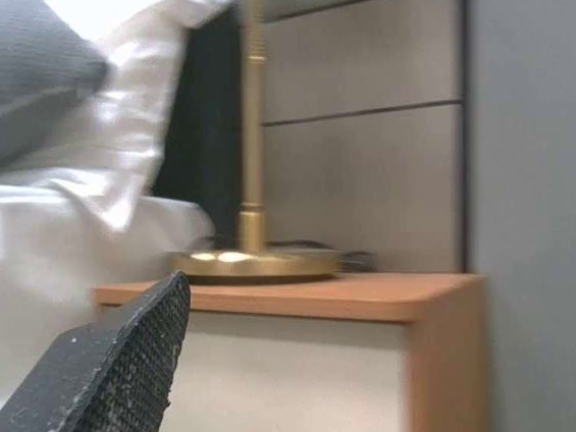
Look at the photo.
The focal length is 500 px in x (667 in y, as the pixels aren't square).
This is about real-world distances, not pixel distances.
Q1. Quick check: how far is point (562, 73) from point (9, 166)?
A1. 0.658 metres or so.

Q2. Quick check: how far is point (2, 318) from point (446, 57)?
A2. 0.572 metres or so.

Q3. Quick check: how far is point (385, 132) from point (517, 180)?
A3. 0.196 metres or so.

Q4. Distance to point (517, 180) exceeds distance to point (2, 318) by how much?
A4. That's about 0.125 metres.

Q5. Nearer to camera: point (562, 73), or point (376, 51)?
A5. The closer one is point (562, 73).

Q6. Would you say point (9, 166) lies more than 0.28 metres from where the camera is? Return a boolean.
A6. True

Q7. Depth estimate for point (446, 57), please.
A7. 0.673 metres from the camera.

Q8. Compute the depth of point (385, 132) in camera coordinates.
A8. It's about 0.734 metres away.

